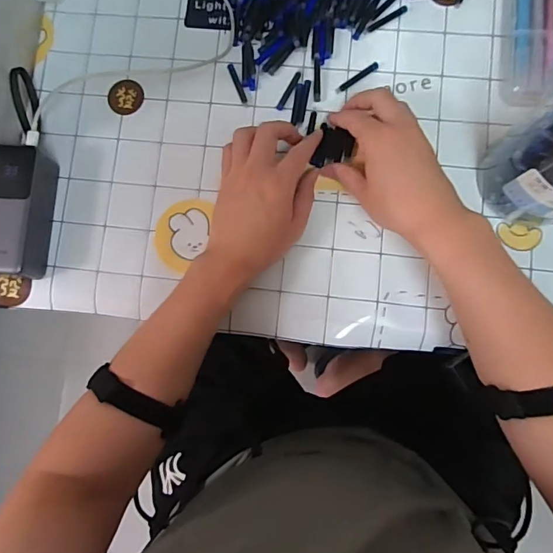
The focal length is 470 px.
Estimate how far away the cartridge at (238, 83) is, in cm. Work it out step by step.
Opposite edges: (229, 63), (246, 104)
Real span ≈ 4.7 cm
Span in pixels = sqrt((246 - 229)^2 + (104 - 63)^2) = 44 px
Depth = focal length * real span / span in pixels = 470 * 4.7 / 44 = 50.2 cm
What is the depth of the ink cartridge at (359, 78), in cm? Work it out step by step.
Opposite edges: (336, 92), (378, 64)
Real span ≈ 5.4 cm
Span in pixels = sqrt((378 - 336)^2 + (92 - 64)^2) = 50 px
Depth = focal length * real span / span in pixels = 470 * 5.4 / 50 = 50.8 cm
